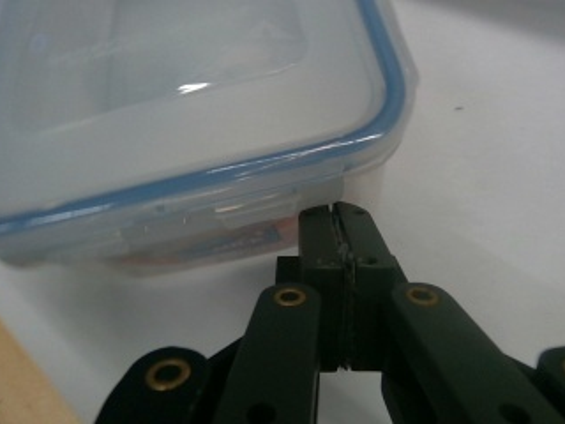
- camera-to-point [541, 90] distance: 0.153 m
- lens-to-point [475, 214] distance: 0.138 m
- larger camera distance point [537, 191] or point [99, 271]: point [99, 271]
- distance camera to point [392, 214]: 0.144 m
